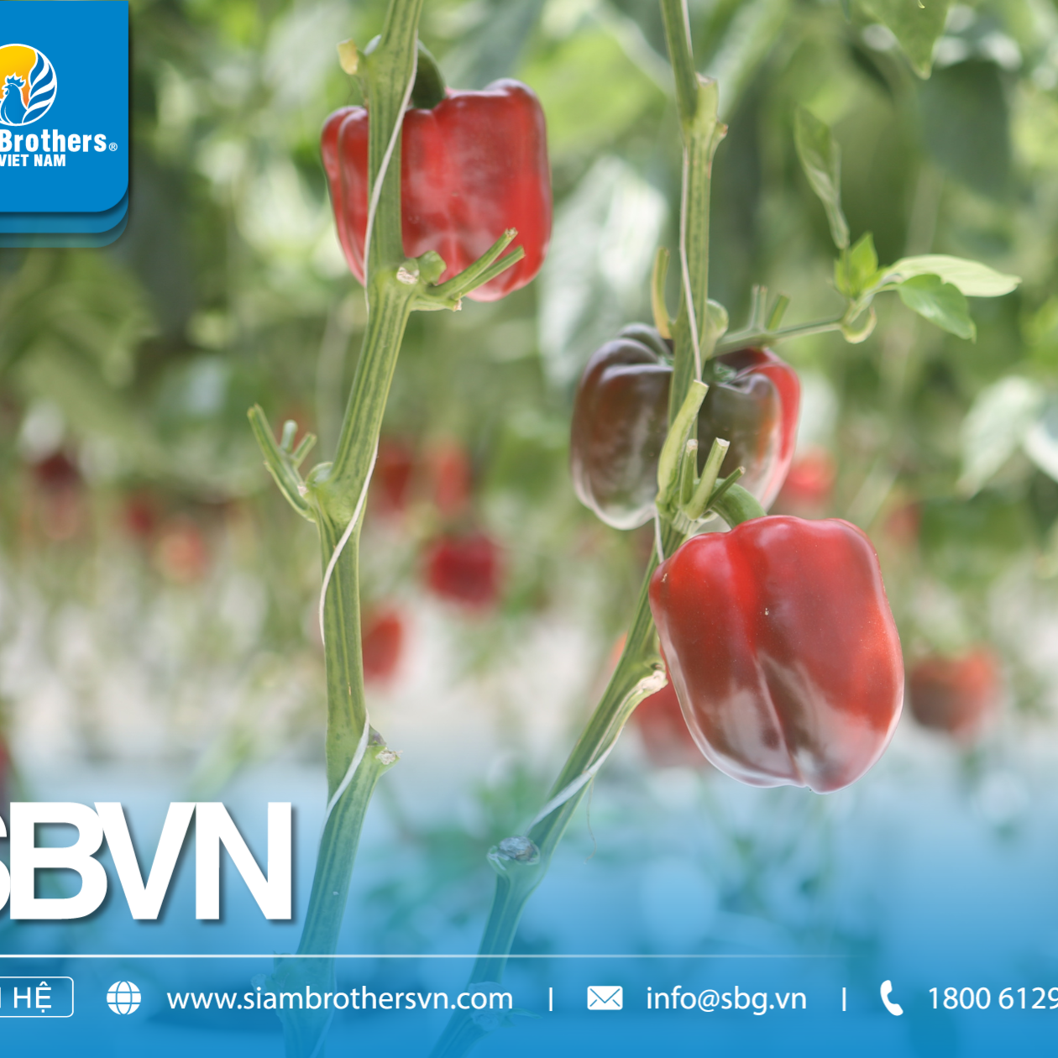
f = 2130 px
To grasp the dark red bell pepper @ x=783, y=650, the gripper must open about 89 mm.
Taking its longest dimension, the green plant stem @ x=775, y=336 measures about 44 mm.
From the image, the width of the green plant stem @ x=775, y=336 is estimated at 5 mm.
